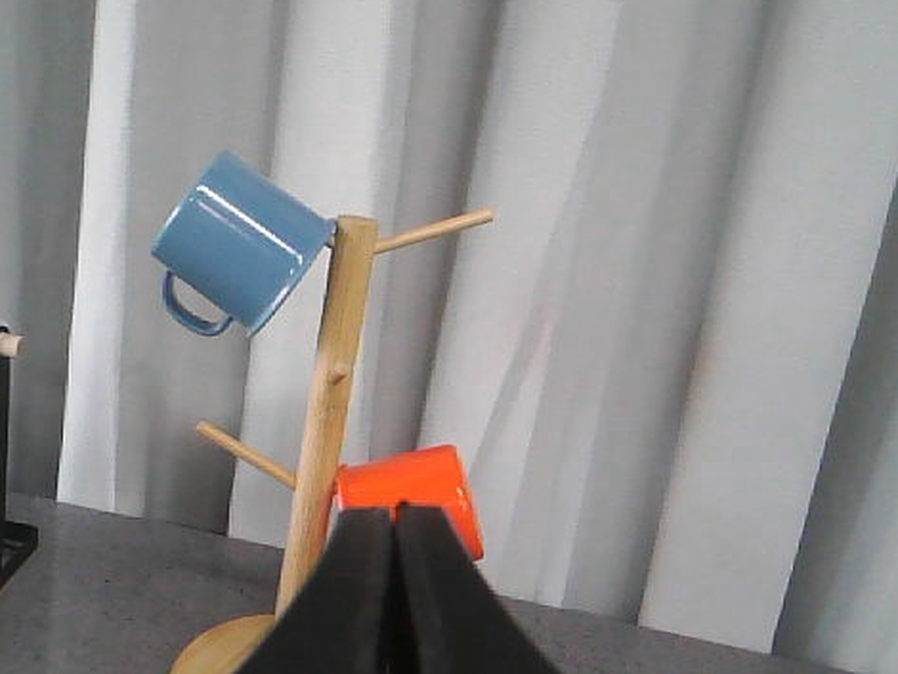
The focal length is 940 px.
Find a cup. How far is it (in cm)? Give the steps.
Pixel: (239, 237)
Edges: (170, 215), (288, 293)
Apparent span = √((288 − 170)² + (293 − 215)²) = 141 px
Real span ≈ 6.7 cm
Distance from the camera = focal length × real span / apparent span = 940 × 6.7 / 141 = 44.7 cm
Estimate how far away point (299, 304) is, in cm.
66.5
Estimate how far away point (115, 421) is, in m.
0.699
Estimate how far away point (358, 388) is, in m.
0.670
